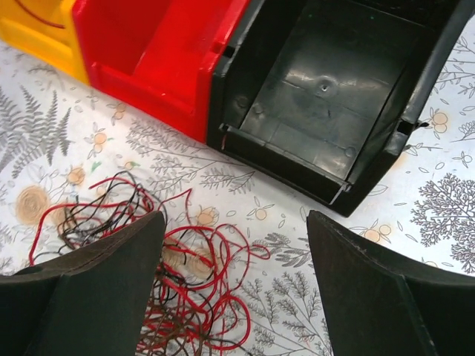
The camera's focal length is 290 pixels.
Which object has the smaller distance to the gripper's fingertips, the black plastic bin @ (323, 81) or the yellow bin @ (35, 26)?
=> the black plastic bin
Does the red plastic bin @ (152, 52) need to be pushed right or left to be horizontally centred in the photo?
=> right
After a forward step of 3 inches, would the gripper's fingertips sit short of the red plastic bin @ (152, 52)? True or false?
=> true
